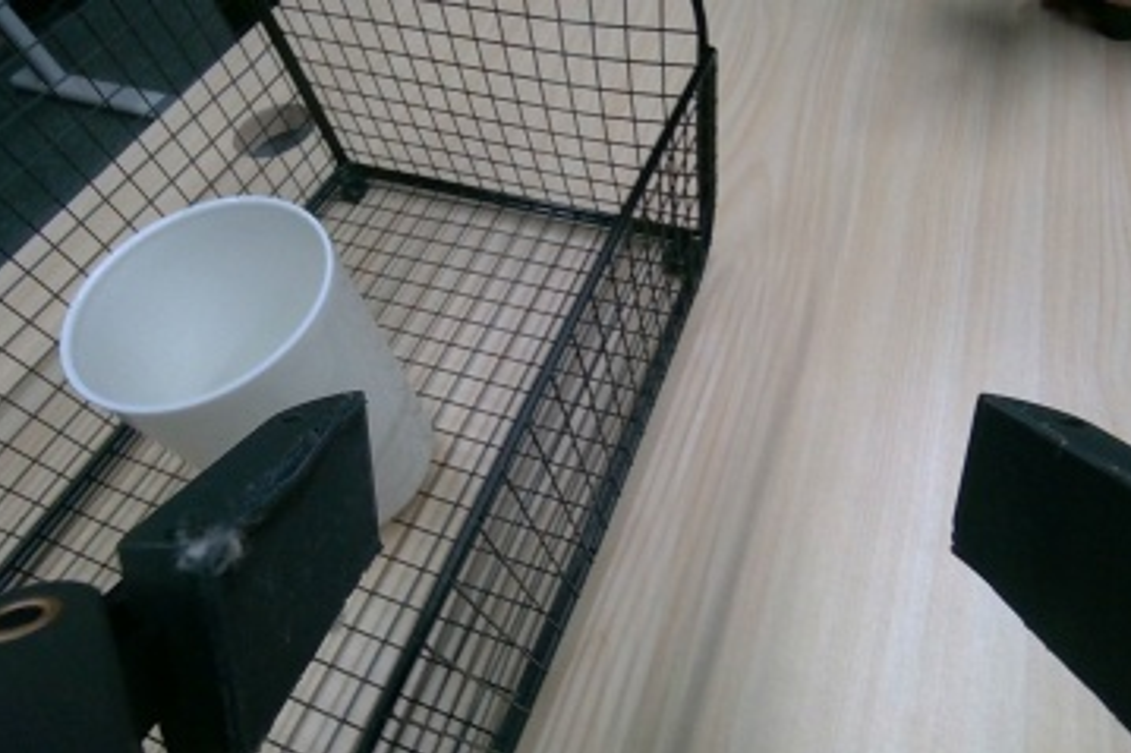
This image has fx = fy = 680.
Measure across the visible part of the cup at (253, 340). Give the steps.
Real size ≈ 11.1 cm
Edges: (111, 256), (431, 446)
Size in the image = √((431 − 111)² + (446 − 256)²) = 372 px
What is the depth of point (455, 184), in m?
0.347
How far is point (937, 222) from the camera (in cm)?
31.1
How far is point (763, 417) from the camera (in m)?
0.265
